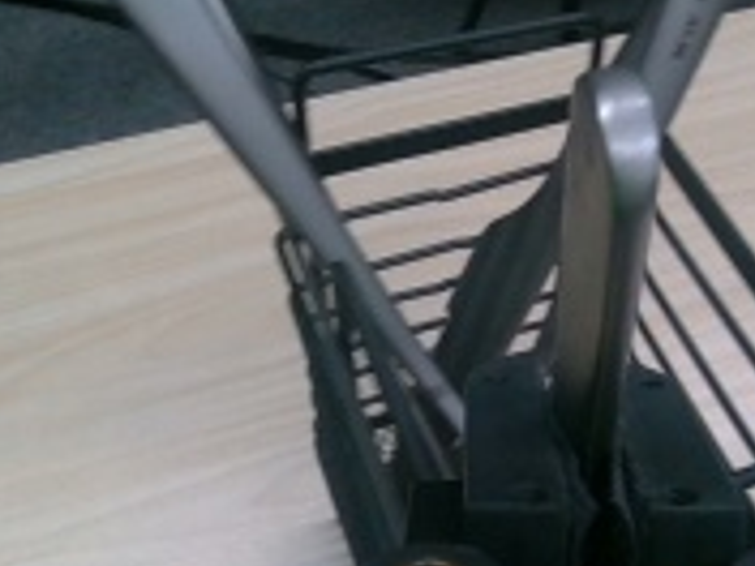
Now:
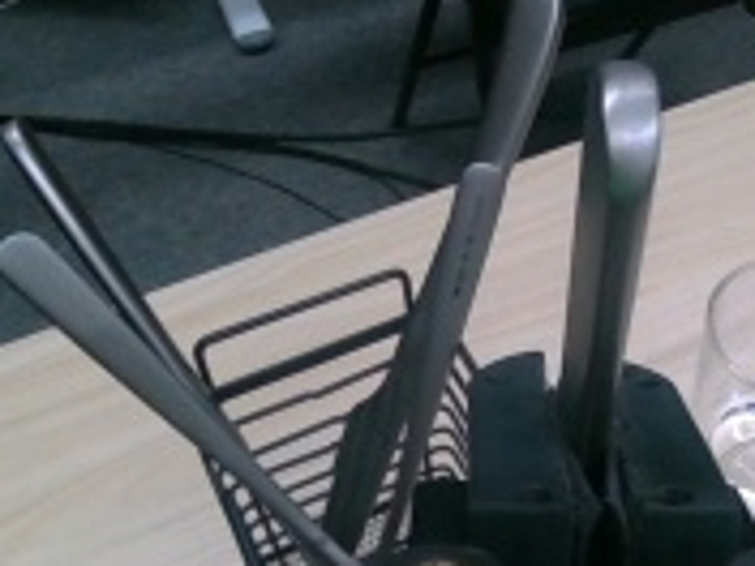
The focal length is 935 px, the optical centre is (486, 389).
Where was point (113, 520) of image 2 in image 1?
[132, 377]
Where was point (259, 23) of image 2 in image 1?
out of view
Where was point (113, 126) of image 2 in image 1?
hidden
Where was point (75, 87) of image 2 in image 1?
out of view
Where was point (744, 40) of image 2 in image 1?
out of view
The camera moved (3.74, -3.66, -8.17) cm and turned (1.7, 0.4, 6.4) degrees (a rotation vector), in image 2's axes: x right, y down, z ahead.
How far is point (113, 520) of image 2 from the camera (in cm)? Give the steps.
In image 1: (132, 377)
Lens distortion: small
Without the rotation = (132, 377) rotated by (-1.7, -0.4, -6.4) degrees = (127, 445)
Shift in y = 445 - 520 = -75 px
Pixels from centre = 445 - 389 = 56 px
Depth = (focal length * move down - pixels from centre * move ahead) / shift = (935 * (-3.66) - 56 * (-8.17)) / (-75) = (-3422.1 - (-457.52)) / (-75) = -2964.58 / (-75) = 39.5 cm
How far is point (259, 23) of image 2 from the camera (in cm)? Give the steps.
In image 1: out of view, so can't triangulate
Estimated depth: about 168.3 cm
